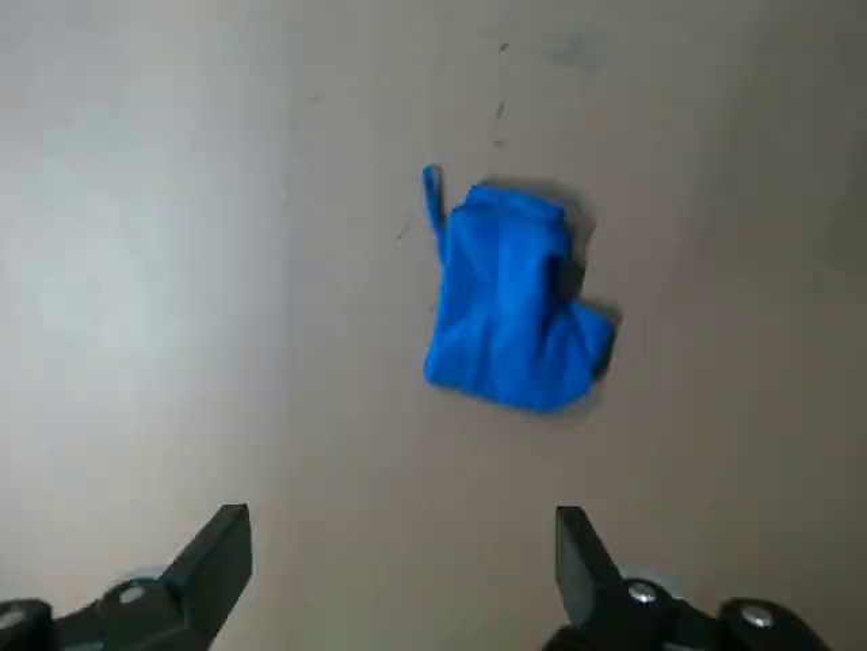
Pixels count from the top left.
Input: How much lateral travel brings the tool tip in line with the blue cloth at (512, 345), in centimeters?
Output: right: 6.1 centimeters
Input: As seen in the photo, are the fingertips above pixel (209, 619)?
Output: yes
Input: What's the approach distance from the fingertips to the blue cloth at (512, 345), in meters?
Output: approximately 0.208 meters
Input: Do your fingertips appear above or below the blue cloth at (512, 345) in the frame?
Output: below
